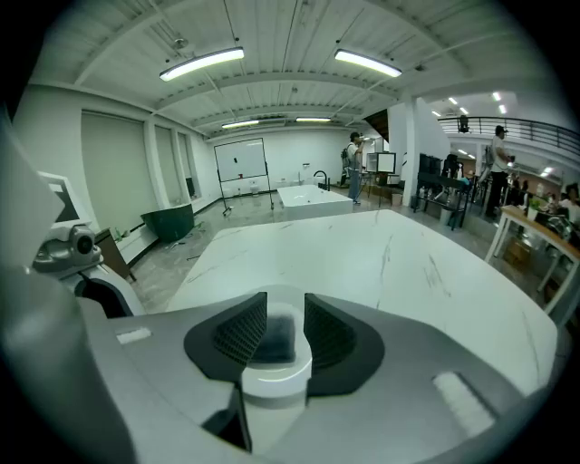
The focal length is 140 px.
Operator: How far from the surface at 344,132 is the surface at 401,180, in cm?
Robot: 334.8 centimeters
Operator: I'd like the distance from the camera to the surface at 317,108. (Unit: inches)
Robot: 137.7 inches
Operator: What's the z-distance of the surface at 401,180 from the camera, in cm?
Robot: 333.6 centimeters
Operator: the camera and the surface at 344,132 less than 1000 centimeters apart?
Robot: yep
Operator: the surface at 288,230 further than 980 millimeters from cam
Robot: nope
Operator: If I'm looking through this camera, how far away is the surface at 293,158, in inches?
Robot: 205.4 inches
